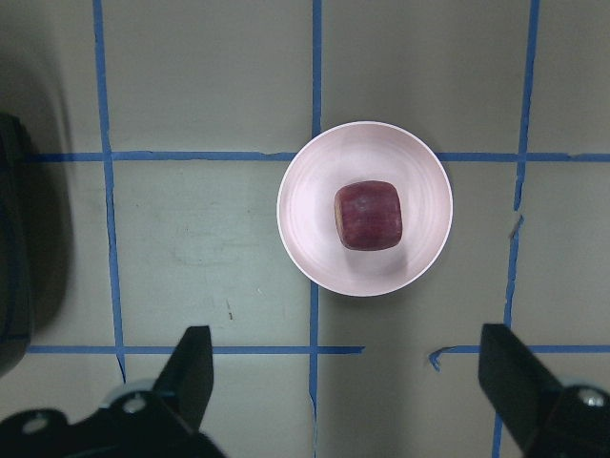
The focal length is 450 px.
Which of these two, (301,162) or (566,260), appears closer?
(301,162)

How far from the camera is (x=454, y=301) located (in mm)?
543

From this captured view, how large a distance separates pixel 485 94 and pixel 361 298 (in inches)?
10.78

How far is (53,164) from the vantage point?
505 millimetres

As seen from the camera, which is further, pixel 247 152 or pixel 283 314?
pixel 283 314

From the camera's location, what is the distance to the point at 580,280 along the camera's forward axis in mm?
541

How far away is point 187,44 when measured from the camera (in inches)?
19.16

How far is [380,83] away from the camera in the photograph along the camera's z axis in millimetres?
498

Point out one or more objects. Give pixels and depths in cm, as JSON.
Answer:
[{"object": "apple", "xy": [369, 215], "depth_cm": 43.9}]

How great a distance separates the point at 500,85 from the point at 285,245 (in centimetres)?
30.2

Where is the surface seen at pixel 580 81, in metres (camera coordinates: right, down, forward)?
(0.303, -0.165, 0.502)

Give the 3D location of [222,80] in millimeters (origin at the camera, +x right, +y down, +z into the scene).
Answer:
(-100, -163, 494)

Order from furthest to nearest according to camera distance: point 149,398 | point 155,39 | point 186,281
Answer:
point 186,281
point 155,39
point 149,398

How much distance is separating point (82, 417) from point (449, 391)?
18.27 inches

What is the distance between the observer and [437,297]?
0.54 meters

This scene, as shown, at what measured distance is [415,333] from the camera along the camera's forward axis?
21.61 inches

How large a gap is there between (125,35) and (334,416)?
511 mm

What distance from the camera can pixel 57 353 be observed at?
544 millimetres
